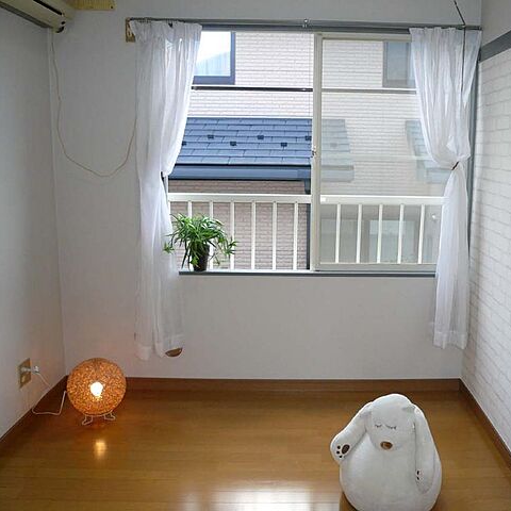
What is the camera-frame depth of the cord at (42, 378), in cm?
283.8
